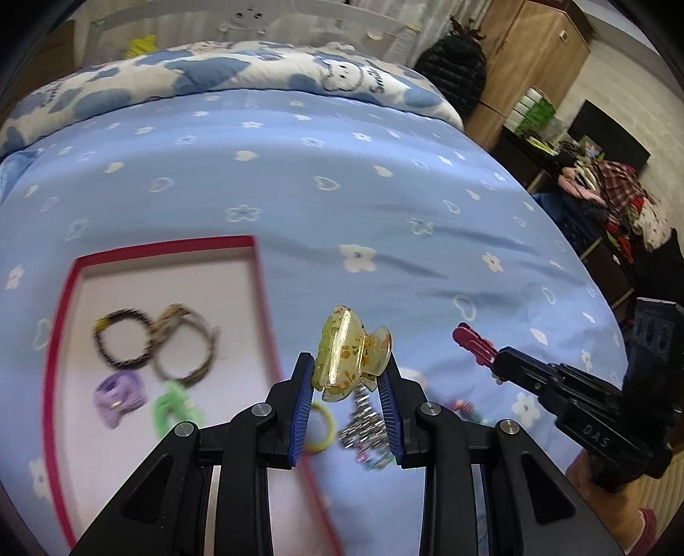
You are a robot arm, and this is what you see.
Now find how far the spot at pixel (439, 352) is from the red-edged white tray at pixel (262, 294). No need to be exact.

Around 18 centimeters, point to point.

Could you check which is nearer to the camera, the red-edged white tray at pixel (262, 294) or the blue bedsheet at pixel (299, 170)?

Should be the red-edged white tray.

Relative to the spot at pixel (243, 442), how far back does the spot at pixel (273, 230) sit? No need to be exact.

The spot at pixel (273, 230) is farther by 22 centimeters.

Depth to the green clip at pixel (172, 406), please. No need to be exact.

Its depth is about 14 centimeters.

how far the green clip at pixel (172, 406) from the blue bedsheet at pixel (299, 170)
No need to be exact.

Approximately 35 centimeters.

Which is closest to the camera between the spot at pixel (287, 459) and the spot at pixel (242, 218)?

The spot at pixel (287, 459) is nearer the lens.

